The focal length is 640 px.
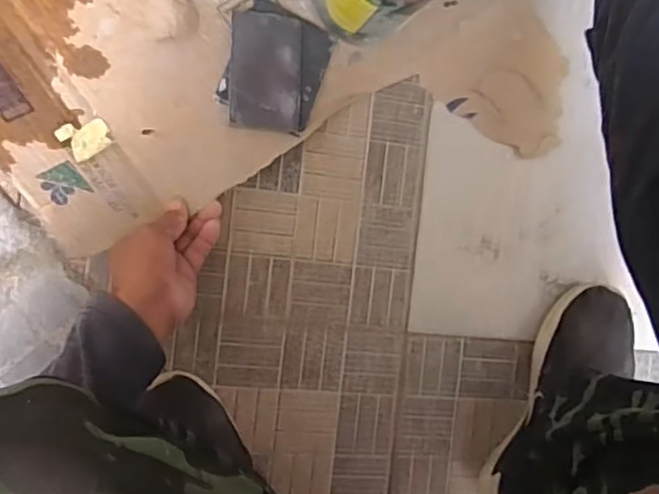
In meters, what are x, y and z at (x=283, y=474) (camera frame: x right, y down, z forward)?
(-0.049, 0.242, 0.678)

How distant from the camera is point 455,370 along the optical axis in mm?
725

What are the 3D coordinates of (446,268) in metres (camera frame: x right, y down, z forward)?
(0.129, 0.024, 0.715)

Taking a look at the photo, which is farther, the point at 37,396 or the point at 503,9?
the point at 503,9

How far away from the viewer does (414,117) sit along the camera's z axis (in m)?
0.70

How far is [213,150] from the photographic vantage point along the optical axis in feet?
1.98

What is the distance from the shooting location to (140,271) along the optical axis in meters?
0.51

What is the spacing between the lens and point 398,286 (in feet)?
2.31

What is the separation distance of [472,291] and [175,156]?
0.36 metres

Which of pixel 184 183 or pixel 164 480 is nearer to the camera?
pixel 164 480

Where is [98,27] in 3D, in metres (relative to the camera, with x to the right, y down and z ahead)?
(-0.218, -0.207, 0.597)

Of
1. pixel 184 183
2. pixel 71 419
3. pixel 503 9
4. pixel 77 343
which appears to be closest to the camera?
pixel 71 419

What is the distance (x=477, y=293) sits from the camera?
0.73 m

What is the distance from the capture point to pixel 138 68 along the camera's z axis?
23.77 inches

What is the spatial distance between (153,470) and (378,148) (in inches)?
18.65

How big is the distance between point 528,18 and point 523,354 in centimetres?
37.3

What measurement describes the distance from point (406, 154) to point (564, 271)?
0.785ft

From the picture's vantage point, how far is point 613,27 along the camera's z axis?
472 mm

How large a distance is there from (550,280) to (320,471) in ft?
1.11

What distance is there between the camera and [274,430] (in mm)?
675

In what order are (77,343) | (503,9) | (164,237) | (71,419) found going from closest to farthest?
(71,419), (77,343), (164,237), (503,9)

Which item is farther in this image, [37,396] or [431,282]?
[431,282]

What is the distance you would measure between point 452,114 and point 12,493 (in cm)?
58.9
